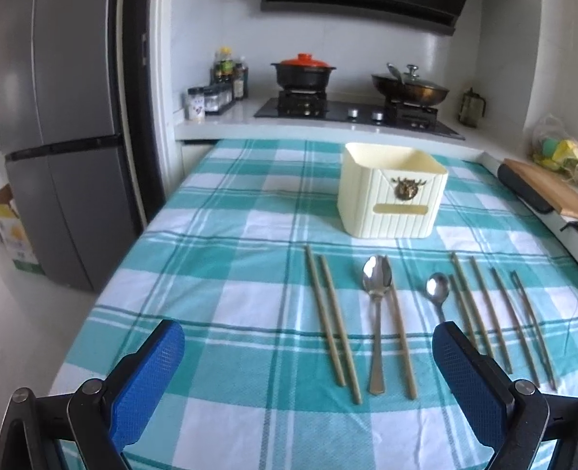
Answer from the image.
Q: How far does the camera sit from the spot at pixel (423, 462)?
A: Roughly 7.5 in
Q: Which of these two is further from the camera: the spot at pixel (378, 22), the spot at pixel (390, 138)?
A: The spot at pixel (378, 22)
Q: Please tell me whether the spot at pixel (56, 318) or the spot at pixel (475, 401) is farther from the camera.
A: The spot at pixel (56, 318)
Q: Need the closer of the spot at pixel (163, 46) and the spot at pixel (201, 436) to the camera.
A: The spot at pixel (201, 436)
